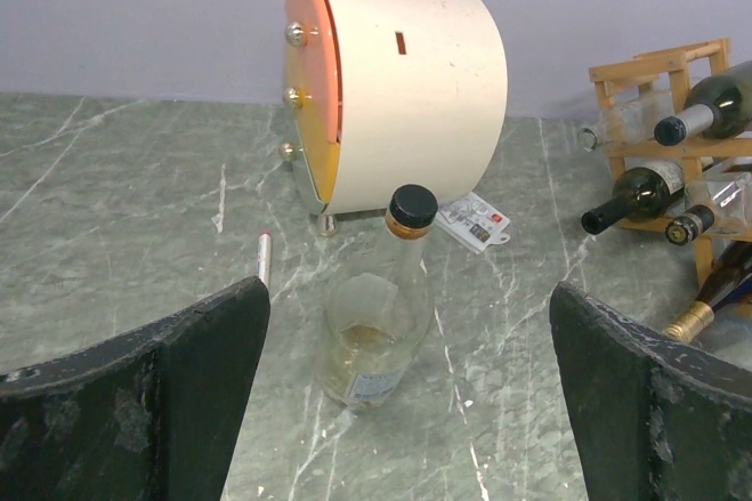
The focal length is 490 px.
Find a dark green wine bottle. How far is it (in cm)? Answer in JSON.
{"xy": [743, 95], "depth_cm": 52.5}
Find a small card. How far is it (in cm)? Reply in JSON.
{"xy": [470, 220], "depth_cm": 64.4}
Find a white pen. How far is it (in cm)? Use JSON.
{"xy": [266, 235], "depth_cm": 54.9}
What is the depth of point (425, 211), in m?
0.294
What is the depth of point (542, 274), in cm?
62.4
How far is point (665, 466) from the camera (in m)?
0.078
